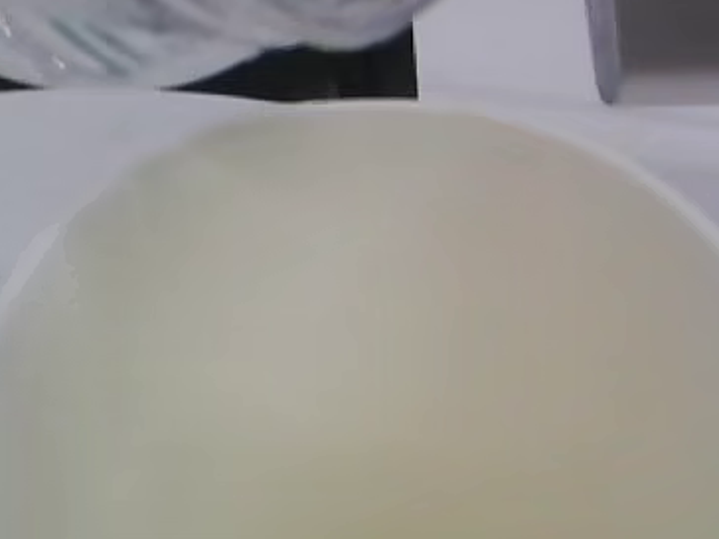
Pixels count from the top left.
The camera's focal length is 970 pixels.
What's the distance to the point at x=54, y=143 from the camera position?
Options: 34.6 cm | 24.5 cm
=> 34.6 cm
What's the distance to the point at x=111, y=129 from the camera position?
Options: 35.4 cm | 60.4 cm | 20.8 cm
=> 35.4 cm
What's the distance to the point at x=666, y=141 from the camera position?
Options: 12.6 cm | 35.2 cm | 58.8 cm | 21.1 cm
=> 35.2 cm
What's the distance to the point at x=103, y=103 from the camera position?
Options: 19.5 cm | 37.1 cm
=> 37.1 cm
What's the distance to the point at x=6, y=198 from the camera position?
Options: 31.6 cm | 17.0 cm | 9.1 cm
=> 31.6 cm
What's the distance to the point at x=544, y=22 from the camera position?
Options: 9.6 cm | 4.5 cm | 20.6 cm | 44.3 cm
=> 44.3 cm
